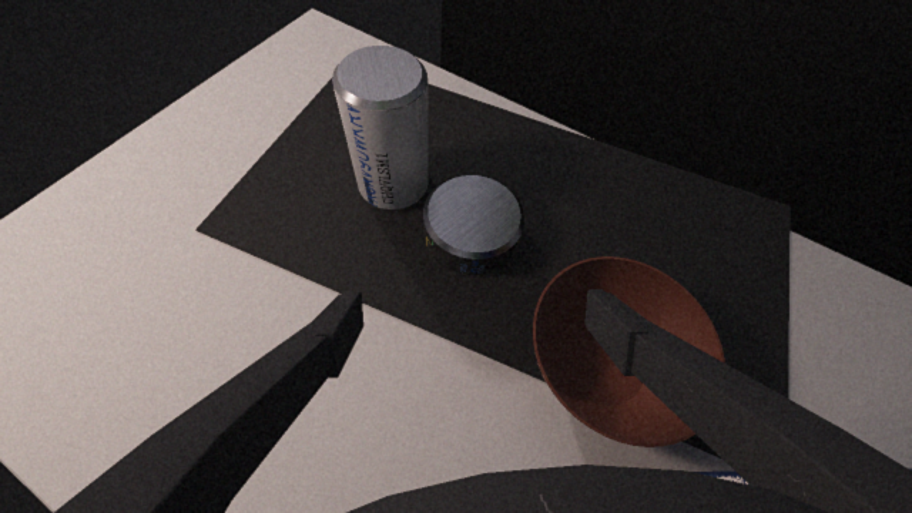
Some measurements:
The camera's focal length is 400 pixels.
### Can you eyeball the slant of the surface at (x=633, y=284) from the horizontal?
roughly 61 degrees

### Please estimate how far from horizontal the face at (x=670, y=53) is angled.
roughly 90 degrees

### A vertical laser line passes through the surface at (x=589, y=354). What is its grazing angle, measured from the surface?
roughly 90 degrees

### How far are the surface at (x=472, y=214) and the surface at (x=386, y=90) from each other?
roughly 0.115 metres

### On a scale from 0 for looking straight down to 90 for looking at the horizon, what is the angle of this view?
roughly 29 degrees

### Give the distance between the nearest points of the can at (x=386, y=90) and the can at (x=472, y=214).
roughly 0.015 metres

